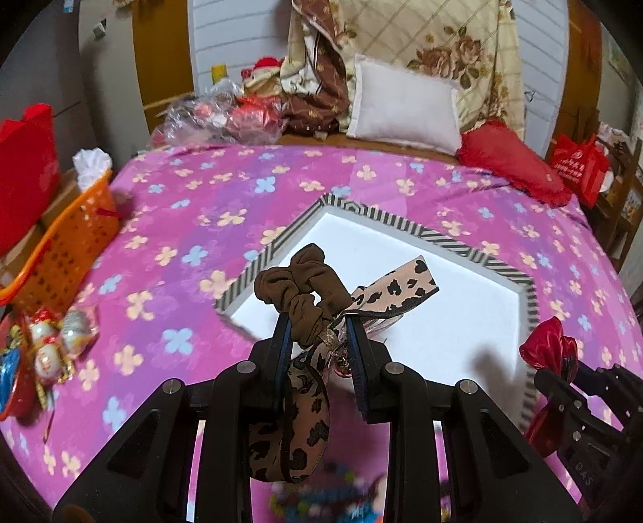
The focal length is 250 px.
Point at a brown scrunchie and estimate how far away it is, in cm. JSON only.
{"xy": [286, 287], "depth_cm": 13.2}
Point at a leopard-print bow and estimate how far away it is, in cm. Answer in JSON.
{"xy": [286, 449], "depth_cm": 7.0}
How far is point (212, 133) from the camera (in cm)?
66.9
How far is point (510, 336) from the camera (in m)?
0.227
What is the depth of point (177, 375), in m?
0.202
